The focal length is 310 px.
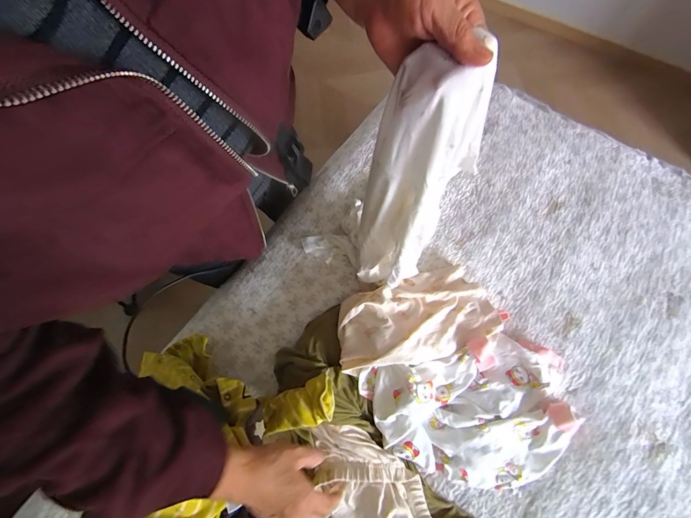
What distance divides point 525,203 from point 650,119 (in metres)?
1.490

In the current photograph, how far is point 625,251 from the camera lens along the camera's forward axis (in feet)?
1.958

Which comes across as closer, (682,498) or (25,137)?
(25,137)

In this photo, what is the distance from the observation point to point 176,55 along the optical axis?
175 mm

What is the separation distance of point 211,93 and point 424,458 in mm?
525

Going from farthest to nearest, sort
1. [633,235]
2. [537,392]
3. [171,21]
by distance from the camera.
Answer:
[633,235]
[537,392]
[171,21]

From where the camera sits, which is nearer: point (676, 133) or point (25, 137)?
point (25, 137)

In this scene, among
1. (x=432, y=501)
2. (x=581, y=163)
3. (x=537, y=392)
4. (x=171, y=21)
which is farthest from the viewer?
(x=581, y=163)

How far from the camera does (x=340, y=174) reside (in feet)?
2.259

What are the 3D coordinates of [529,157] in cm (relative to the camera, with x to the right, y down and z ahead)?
(40.0, -22.1, 67.7)

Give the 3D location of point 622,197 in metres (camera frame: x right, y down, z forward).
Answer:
(0.569, -0.127, 0.638)

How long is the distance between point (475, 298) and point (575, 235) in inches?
10.11

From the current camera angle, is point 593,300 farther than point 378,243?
Yes

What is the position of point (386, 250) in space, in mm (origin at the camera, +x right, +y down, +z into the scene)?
(66, -14, 499)

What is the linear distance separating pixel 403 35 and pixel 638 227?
0.651 m

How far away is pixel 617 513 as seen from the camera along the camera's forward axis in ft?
1.532

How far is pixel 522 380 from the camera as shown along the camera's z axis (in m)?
0.531

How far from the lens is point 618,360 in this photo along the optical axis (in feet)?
1.750

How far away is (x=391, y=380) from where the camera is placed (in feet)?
1.547

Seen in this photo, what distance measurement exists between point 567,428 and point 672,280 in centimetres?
35.4

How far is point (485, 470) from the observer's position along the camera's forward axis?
1.523 ft

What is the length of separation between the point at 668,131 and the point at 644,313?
1.489 meters

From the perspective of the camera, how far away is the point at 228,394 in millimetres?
473
